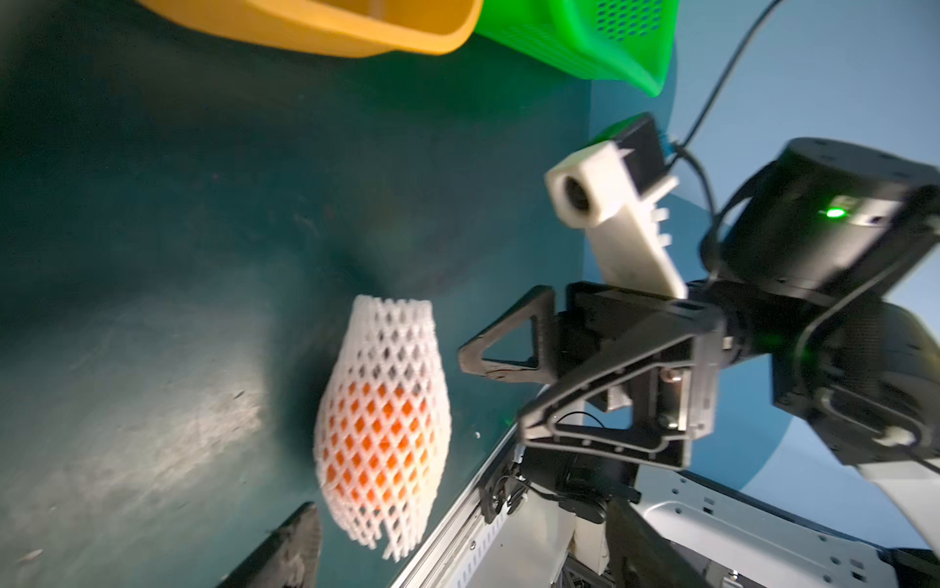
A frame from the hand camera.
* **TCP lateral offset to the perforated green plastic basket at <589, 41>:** 71 mm to the right
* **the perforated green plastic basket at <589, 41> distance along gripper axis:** 171 mm
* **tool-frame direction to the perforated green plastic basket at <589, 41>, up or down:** up
